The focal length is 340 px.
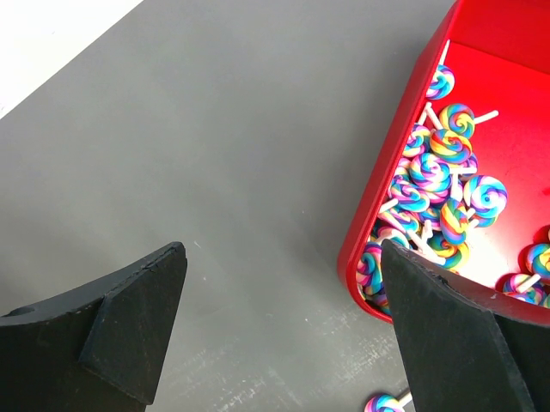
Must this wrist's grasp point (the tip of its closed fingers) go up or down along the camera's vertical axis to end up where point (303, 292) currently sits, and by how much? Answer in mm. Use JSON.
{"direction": "down", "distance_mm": 37}

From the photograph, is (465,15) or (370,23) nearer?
(465,15)

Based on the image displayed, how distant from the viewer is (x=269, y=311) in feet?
0.73

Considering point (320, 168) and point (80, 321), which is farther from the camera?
point (320, 168)

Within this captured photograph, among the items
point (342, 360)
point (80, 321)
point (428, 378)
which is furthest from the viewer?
point (342, 360)

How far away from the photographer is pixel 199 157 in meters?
0.23

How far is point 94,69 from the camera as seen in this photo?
24.7cm

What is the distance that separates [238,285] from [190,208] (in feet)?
0.20

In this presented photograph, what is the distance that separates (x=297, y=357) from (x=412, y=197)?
4.92 inches

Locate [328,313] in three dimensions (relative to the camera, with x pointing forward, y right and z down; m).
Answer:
(0.219, 0.032, 0.070)

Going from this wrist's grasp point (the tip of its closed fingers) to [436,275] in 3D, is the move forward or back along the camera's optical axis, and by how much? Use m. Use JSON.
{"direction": "back", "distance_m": 0.048}

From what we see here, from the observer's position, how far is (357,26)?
0.23 m

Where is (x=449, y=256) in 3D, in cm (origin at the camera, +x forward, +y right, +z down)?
(19.6, 10.0, 2.9)

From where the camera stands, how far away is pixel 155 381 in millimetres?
117

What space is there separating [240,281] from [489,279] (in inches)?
6.32

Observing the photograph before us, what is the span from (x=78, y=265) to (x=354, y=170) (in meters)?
0.20

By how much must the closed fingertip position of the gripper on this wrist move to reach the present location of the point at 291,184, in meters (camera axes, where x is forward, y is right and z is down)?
(0.078, 0.007, -0.034)

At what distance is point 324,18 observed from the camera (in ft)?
0.78

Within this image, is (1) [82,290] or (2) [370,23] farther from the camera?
(2) [370,23]

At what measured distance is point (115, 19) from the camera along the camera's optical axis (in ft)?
0.81

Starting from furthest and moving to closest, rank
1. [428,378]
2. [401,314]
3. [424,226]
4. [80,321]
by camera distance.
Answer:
[424,226], [401,314], [428,378], [80,321]

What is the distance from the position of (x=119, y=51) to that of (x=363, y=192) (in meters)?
0.20

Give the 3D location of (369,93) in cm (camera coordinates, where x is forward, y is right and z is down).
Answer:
(22.9, 6.1, -7.8)

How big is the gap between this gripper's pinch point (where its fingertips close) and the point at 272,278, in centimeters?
8.0

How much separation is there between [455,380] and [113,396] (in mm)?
89

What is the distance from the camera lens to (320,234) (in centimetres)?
22.3

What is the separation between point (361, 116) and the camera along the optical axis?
0.23 meters
